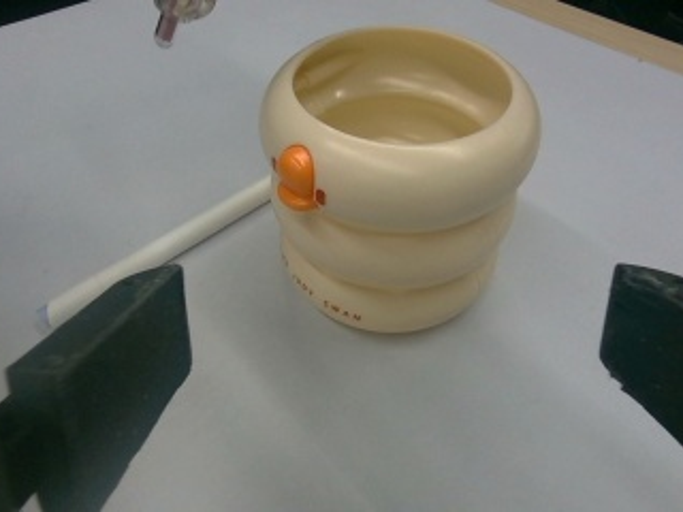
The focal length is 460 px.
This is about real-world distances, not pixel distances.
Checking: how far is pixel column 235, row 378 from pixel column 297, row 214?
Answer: about 7.7 centimeters
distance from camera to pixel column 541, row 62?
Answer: about 35.8 centimeters
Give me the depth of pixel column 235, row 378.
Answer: about 19.6 centimeters
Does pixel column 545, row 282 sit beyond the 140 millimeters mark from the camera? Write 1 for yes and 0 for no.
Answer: 1
